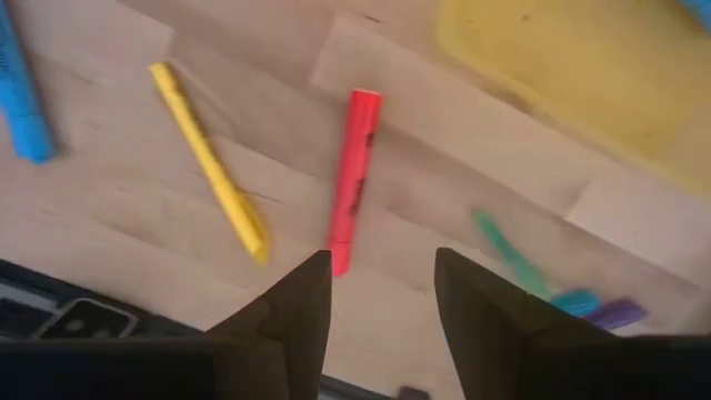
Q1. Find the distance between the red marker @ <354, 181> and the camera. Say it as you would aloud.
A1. twenty-two centimetres

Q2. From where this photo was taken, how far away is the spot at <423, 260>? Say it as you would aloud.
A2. twenty-six centimetres

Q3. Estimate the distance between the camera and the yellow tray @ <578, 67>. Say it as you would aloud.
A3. twenty-one centimetres

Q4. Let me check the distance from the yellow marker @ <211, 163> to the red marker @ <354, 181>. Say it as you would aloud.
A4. nine centimetres

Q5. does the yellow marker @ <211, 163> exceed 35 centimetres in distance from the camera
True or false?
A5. false

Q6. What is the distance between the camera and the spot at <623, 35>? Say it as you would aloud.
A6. twenty centimetres

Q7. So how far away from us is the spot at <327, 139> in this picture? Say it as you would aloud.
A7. twenty-two centimetres

